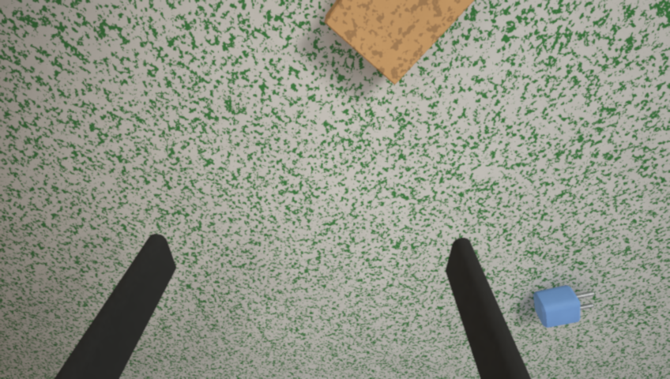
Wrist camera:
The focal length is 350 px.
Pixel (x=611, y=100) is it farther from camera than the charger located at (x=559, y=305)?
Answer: No.
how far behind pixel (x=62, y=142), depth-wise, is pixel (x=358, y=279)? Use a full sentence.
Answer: Compared with pixel (x=62, y=142), pixel (x=358, y=279) is farther from the lens by 0.083 m.
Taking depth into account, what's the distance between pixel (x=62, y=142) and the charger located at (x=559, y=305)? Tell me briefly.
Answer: Straight-line distance, pixel (x=62, y=142) to the charger located at (x=559, y=305): 0.437 m.
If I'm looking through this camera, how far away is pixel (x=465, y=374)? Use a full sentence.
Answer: The depth of pixel (x=465, y=374) is 0.443 m.
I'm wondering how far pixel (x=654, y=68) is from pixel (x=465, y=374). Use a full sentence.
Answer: Pixel (x=465, y=374) and pixel (x=654, y=68) are 0.383 m apart.
